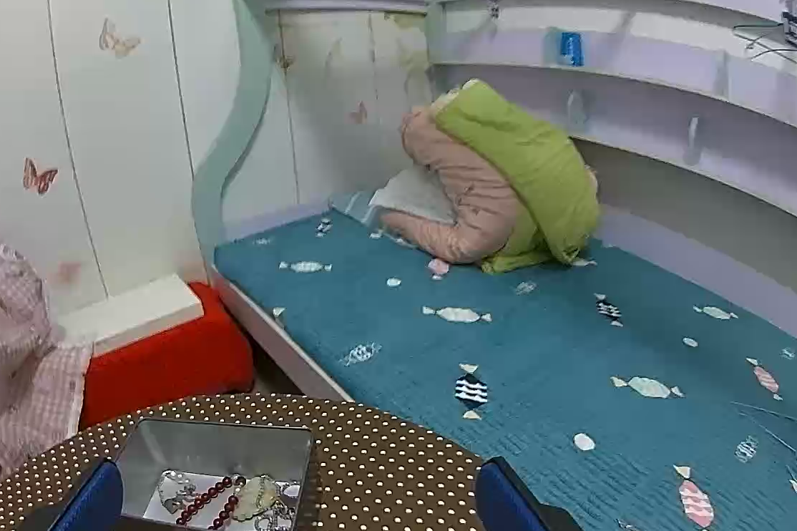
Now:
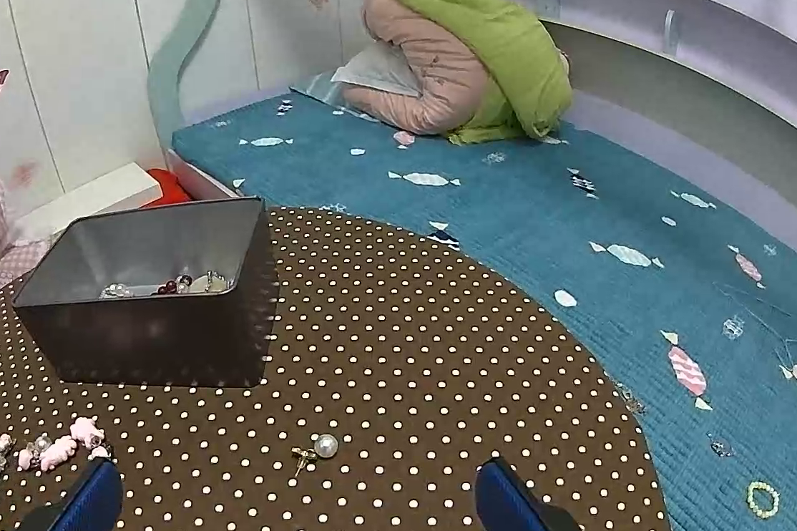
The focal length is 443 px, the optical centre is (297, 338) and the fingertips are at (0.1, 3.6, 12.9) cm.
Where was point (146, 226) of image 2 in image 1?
[205, 434]
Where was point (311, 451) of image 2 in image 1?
out of view
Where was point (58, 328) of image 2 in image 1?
[126, 516]
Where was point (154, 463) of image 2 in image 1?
out of view
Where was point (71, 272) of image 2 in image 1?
[136, 463]
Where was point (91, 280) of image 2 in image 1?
[152, 461]
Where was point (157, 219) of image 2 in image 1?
[216, 431]
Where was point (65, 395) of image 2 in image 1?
out of view
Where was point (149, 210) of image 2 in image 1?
[208, 422]
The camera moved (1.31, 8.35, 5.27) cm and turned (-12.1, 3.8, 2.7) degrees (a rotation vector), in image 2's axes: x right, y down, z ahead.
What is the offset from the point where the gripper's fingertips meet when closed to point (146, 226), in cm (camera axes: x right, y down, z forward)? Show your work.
In image 1: (205, 434)
Lens distortion: too large to triangulate
Depth by eye ≈ 28.1 cm
Right of the camera ≈ -10.3 cm
Down from the camera ≈ -7.6 cm
From the fingertips = (right, down, depth) - fingertips = (-10.3, -7.6, 28.1) - (0.1, 3.6, 12.9) = (-10.4, -11.2, 15.2) cm
Between the fingers? no
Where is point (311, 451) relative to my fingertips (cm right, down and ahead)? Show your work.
In image 1: out of view, so can't triangulate
Depth by eye ≈ 21.1 cm
Right of the camera = (x - centre x) * depth / focal length = (311 - 297) * 21.1 / 443 = 0.7 cm
Down from the camera = (y - centre y) * depth / focal length = (451 - 338) * 21.1 / 443 = 5.4 cm
From the fingertips = (right, down, depth) - fingertips = (0.7, 5.4, 21.1) - (0.1, 3.6, 12.9) = (0.6, 1.8, 8.2) cm
Between the fingers? no
